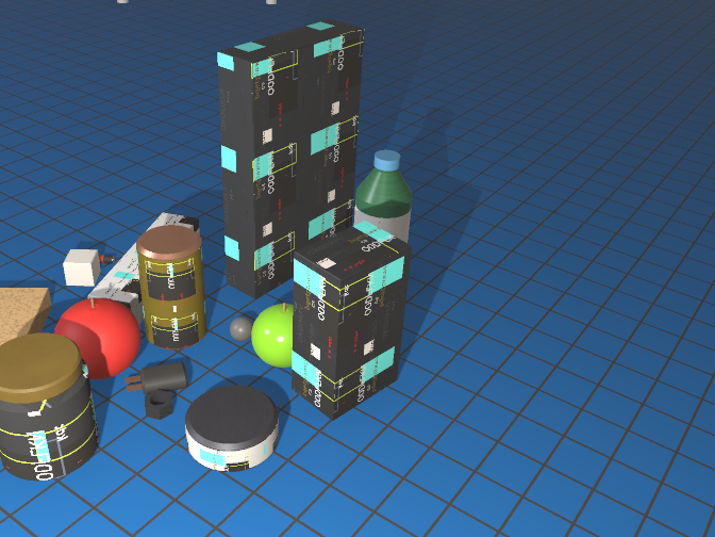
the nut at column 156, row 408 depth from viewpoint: 74.2 centimetres
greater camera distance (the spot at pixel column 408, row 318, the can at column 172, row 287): the spot at pixel column 408, row 318
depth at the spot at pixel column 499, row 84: 161.3 centimetres
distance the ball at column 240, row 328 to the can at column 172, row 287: 9.3 centimetres
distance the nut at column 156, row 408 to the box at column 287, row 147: 31.5 centimetres
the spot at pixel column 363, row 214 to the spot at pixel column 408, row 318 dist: 13.2 centimetres
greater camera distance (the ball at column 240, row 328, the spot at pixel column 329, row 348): the ball at column 240, row 328
